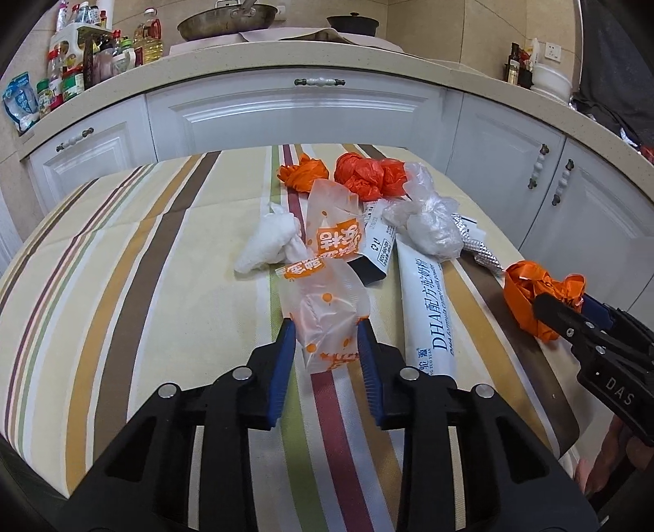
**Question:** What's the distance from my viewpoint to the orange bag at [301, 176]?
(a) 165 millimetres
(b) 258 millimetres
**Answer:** (b)

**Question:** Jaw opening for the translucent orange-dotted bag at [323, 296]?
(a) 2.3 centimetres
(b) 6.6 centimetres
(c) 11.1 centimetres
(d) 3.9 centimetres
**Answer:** (d)

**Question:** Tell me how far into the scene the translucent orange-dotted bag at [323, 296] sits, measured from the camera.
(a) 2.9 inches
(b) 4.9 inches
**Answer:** (b)

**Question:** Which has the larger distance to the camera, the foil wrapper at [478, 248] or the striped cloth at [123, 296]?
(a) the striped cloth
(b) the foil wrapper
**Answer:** (b)

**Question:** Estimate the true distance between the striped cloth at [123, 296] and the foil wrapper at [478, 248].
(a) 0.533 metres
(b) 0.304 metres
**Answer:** (b)

